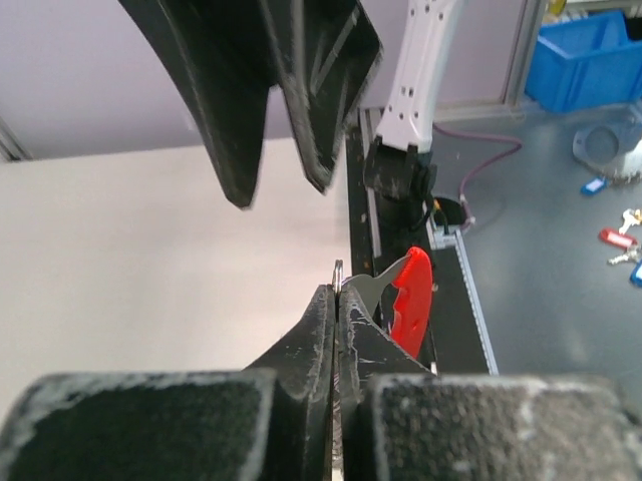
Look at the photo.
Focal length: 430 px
Is the separation between the point at [330, 119] and the camera under 12 cm? Write 1 for yes and 0 for no. Answer: 0
Which of the point at [422, 163] and the blue bin seen at [597, 59] is at the greater distance from the camera? Answer: I'd go with the blue bin seen at [597, 59].
distance from the point at [634, 48] to the blue bin seen at [597, 59]? Answer: Approximately 6.8 cm.
Compare the point at [634, 48] with the point at [539, 342]: which one is closer to the camera? Answer: The point at [539, 342] is closer.
From this vantage point, how far off is the point at [379, 203]? Answer: Close to 62.8 cm.
How far is the point at [475, 56] located from the point at [379, 203]? Answer: Best guess: 37.1 cm.
